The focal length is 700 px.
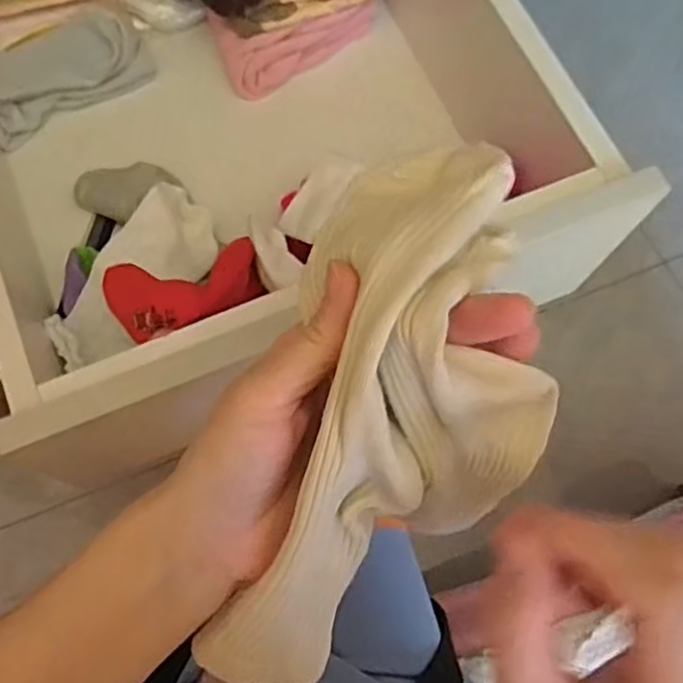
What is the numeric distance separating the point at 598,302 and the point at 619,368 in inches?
4.83

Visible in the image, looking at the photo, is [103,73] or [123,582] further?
[103,73]

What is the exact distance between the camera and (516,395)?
249 millimetres

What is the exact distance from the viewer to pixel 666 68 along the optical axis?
1.512 metres

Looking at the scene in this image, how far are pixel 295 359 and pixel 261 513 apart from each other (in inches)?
2.47

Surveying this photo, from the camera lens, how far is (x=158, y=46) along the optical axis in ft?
2.030

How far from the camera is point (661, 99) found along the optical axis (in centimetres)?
150.7

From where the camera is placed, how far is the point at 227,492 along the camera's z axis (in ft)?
0.819

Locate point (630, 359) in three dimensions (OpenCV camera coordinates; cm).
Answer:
(50.0, 3.3, 128.1)

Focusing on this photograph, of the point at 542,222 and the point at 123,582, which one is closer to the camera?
the point at 123,582

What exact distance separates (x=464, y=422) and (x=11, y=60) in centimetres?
55.5

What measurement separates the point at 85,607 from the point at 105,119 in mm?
456

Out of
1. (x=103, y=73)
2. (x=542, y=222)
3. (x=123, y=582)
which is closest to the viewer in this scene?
(x=123, y=582)

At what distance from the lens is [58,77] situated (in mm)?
575

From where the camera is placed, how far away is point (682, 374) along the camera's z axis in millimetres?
1243

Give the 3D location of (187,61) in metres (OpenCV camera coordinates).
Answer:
(-0.142, -0.253, 0.623)

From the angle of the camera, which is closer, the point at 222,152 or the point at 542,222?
the point at 542,222

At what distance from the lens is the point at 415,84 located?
628 millimetres

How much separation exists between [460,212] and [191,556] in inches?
6.37

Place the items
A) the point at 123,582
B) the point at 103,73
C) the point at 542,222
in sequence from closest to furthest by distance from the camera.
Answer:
the point at 123,582, the point at 542,222, the point at 103,73

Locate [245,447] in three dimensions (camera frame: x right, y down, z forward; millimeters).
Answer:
(-35, 38, 243)

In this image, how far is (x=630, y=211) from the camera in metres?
0.459

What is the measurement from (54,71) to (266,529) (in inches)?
19.12
